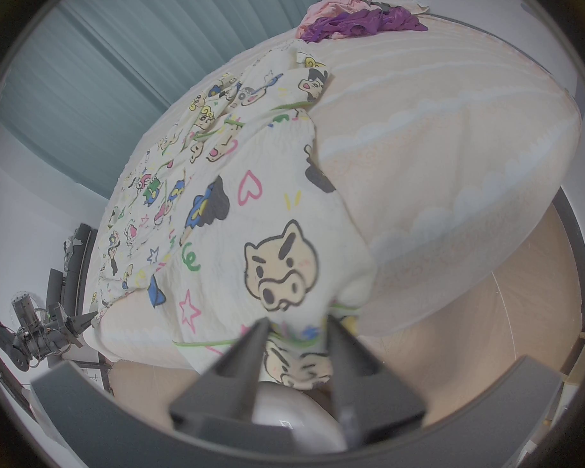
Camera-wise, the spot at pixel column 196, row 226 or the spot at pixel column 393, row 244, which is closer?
the spot at pixel column 393, row 244

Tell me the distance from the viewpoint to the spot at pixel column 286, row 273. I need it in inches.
3.1 inches

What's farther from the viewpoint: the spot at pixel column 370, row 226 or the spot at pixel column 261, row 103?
the spot at pixel column 261, row 103

